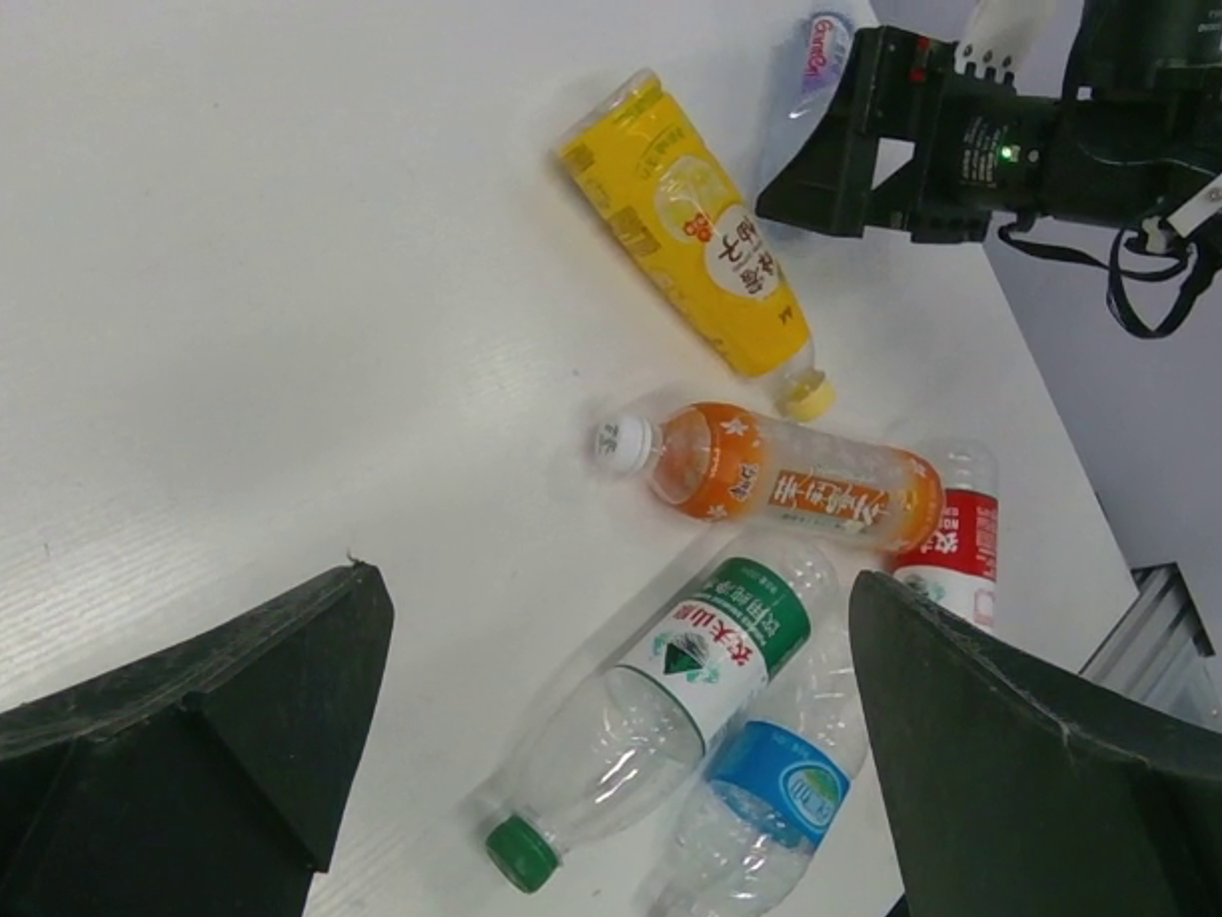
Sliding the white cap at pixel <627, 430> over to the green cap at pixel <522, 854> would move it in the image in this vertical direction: down.
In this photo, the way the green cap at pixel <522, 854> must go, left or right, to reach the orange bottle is right.
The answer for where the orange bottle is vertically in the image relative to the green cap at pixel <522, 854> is up.
